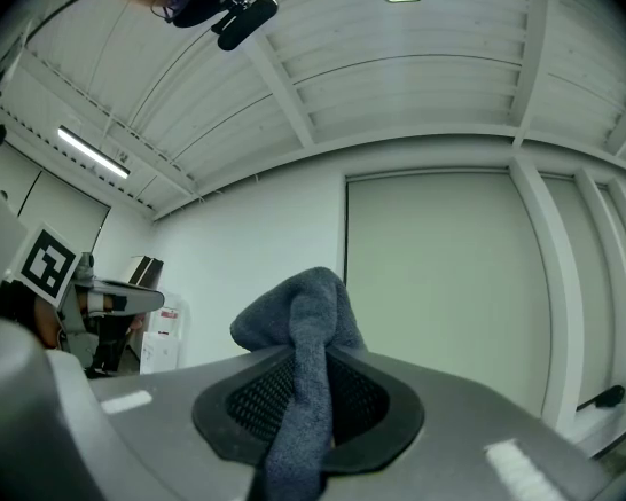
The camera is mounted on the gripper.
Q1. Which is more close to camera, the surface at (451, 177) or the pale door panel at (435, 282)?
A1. the pale door panel at (435, 282)

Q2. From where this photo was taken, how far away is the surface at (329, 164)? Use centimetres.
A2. roughly 141.7 centimetres

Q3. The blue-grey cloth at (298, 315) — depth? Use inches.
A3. roughly 3.9 inches

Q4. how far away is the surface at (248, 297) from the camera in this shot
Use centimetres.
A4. roughly 123.8 centimetres

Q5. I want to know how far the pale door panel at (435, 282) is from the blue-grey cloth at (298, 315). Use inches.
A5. roughly 44.0 inches

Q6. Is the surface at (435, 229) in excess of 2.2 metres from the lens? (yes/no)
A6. no

